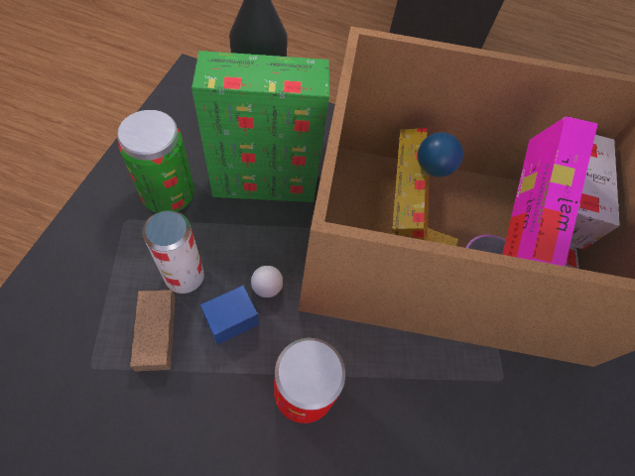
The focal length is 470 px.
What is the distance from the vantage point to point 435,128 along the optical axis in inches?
27.43

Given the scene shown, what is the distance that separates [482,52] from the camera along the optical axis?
582 millimetres

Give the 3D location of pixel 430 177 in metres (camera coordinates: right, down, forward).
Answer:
(0.180, -0.098, 0.756)

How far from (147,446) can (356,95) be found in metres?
0.53

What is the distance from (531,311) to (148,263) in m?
0.49

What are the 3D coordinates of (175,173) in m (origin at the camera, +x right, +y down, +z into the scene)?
(-0.188, -0.086, 0.613)

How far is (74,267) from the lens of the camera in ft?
2.07

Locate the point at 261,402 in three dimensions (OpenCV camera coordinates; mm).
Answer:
(-69, 201, 570)

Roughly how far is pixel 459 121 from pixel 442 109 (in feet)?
0.12

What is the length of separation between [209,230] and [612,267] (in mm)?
543

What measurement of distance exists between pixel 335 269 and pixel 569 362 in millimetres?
365

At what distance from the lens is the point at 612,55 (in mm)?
2361

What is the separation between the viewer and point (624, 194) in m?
0.61

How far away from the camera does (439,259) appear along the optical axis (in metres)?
0.45

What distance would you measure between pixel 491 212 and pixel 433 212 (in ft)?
0.31

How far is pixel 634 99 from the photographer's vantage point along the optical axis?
0.60 m

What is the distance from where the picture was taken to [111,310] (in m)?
0.61

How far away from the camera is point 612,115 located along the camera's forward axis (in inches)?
24.67
